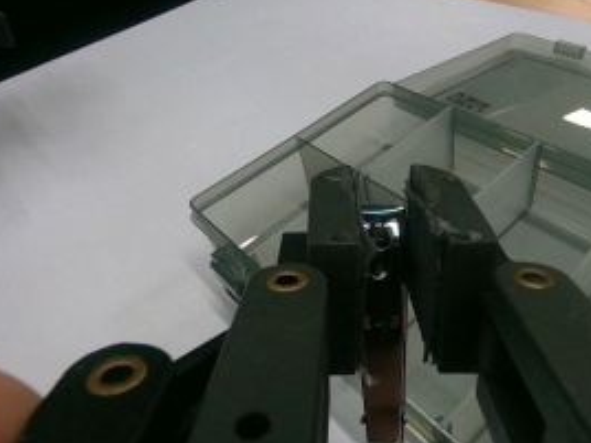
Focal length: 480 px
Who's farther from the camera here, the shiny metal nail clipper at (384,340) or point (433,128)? Point (433,128)
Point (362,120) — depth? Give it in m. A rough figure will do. 0.26 meters
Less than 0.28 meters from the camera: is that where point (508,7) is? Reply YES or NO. NO
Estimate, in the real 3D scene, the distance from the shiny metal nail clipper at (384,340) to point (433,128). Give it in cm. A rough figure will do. 16 centimeters
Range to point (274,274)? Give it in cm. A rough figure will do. 8 centimeters
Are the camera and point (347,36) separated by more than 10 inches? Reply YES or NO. YES
